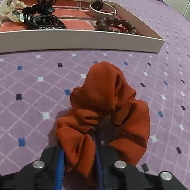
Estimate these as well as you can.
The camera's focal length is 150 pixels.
**Which is further off, the orange scrunchie at (110,102) or the white jewelry tray at (73,41)?**
The white jewelry tray

**Is it more than 3 cm from the camera to the spot at (26,187)?**
Yes

**Check whether the distance from the camera to the pale scrunchie at (10,9) exceeds 60 cm.**
No

**Which has more distance from the camera: the spot at (152,18) or the spot at (80,130)?**
The spot at (152,18)

**Which is nearer in depth, the spot at (108,167) or the spot at (156,20)?**
The spot at (108,167)

